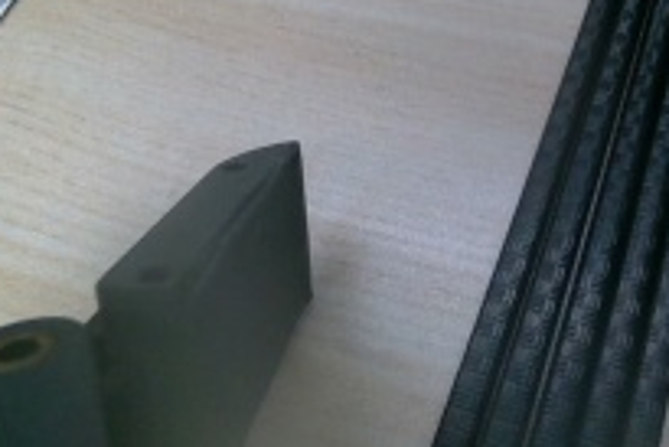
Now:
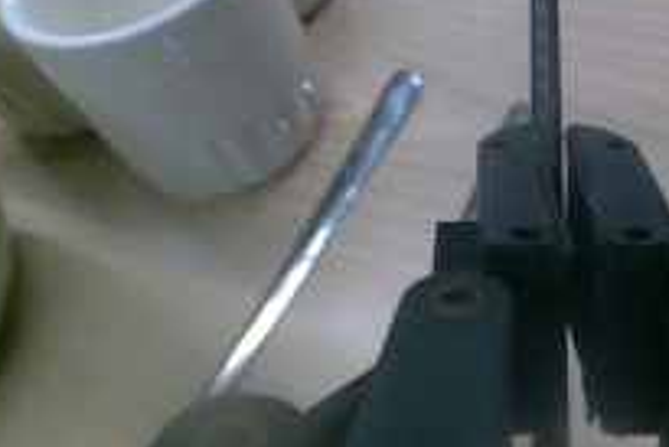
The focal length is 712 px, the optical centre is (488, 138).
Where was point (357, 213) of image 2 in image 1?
out of view
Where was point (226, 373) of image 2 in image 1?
out of view
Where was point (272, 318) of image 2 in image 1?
out of view
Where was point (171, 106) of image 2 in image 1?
out of view
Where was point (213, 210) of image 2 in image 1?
out of view
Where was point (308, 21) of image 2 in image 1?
out of view
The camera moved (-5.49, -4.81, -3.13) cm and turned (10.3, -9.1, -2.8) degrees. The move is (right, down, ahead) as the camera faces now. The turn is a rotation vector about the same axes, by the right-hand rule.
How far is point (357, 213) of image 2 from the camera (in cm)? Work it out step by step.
Match in image 1: out of view, so can't triangulate
Estimated depth ≈ 20.0 cm
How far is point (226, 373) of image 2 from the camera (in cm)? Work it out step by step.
Match in image 1: out of view, so can't triangulate
Estimated depth ≈ 17.5 cm
